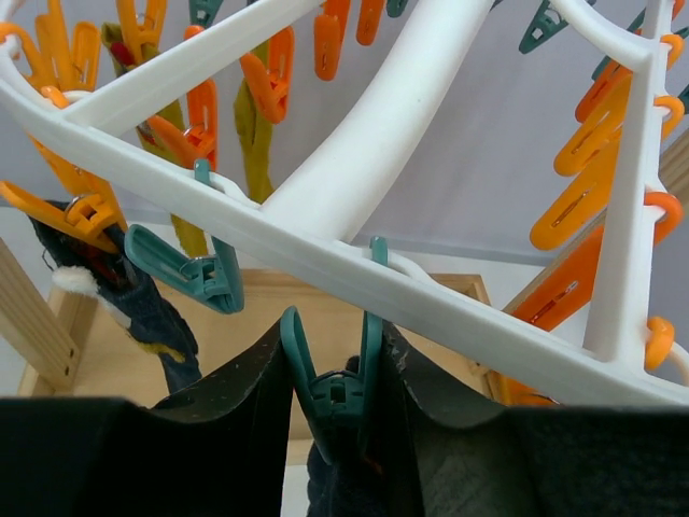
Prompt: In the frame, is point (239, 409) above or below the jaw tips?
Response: Below.

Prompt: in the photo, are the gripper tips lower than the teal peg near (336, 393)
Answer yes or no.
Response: No.

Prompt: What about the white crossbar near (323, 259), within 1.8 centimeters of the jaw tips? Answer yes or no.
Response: No

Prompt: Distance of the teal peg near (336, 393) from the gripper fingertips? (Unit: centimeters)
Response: Roughly 3.3 centimeters.

